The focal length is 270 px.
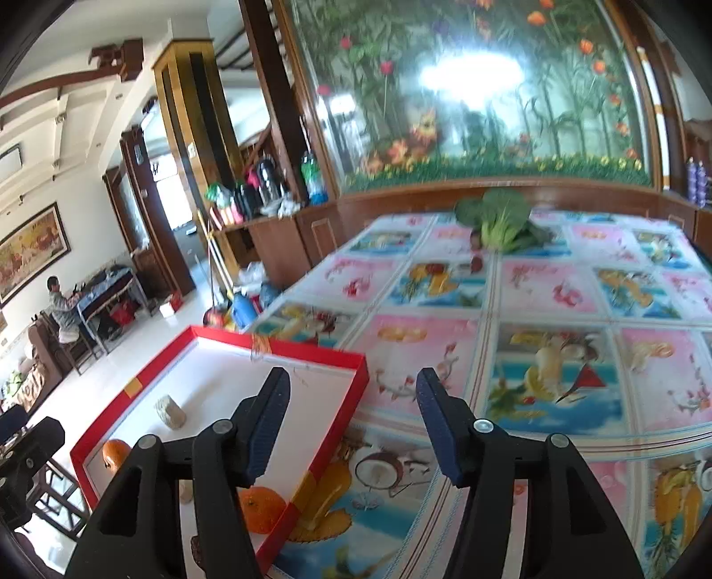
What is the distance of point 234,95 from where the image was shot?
330.3cm

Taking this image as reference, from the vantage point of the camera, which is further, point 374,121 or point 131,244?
point 131,244

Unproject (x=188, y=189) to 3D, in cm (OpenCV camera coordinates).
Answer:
(-132.6, -90.7, 179.3)

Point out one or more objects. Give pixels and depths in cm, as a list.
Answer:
- tablecloth (556, 347): 19.9 cm

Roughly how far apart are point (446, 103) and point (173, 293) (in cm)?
357.5

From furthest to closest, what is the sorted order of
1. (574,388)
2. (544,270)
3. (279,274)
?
(279,274) > (544,270) > (574,388)

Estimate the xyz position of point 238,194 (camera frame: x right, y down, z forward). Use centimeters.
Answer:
(-69.4, -64.6, 147.4)

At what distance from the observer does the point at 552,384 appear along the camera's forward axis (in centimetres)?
17.1

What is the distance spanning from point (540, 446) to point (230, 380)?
0.907 feet

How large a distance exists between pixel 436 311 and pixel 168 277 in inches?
144.87

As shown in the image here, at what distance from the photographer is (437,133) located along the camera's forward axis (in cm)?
106.4

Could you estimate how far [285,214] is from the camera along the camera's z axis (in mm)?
1404

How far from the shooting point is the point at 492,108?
2.920ft

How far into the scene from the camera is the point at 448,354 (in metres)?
0.239

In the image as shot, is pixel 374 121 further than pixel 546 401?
Yes

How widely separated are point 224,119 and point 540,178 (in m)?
2.200

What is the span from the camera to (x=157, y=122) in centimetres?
249.7

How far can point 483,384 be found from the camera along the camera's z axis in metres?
0.198
